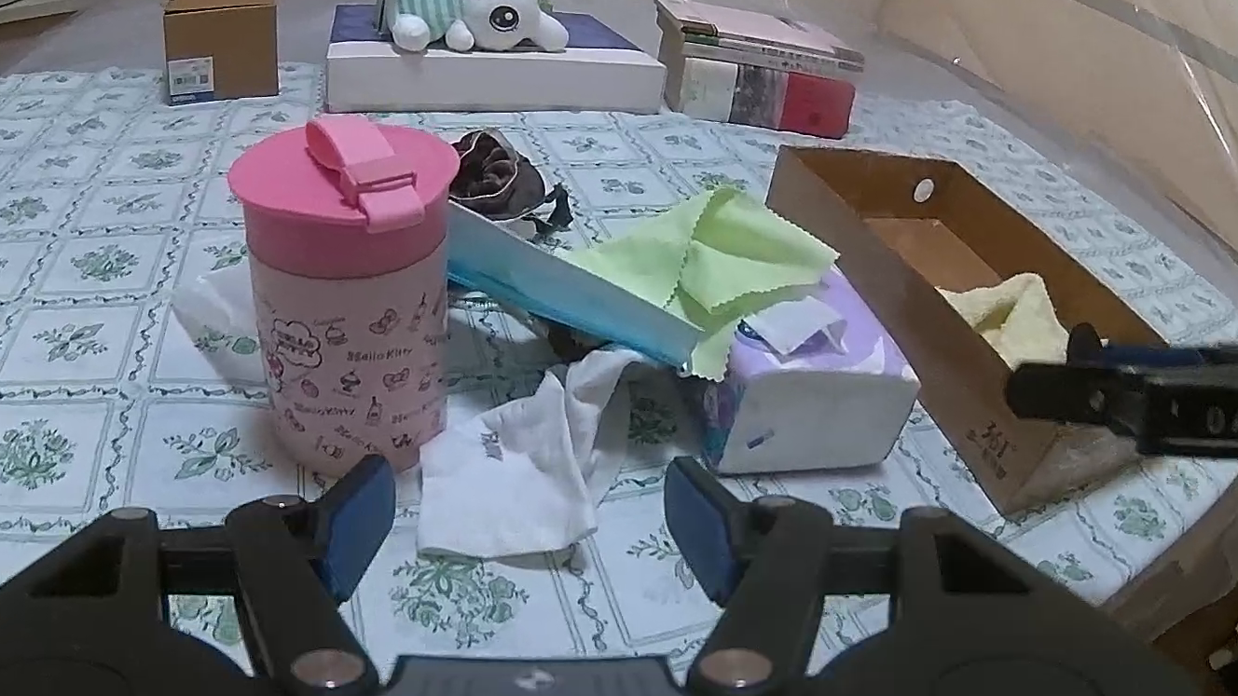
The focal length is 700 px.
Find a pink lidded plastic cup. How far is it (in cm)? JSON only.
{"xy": [348, 287], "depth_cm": 24.7}
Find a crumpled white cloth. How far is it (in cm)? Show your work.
Position in the image: (521, 473)
Edge pixels: (422, 451), (623, 456)
Size in pixels = √((623 - 422)² + (456 - 451)²) = 201 px
Real size ≈ 9.4 cm
Depth = focal length × real size / size in pixels = 700 × 9.4 / 201 = 32.7 cm
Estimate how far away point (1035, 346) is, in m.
0.368
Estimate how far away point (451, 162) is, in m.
0.273
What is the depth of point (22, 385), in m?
0.299
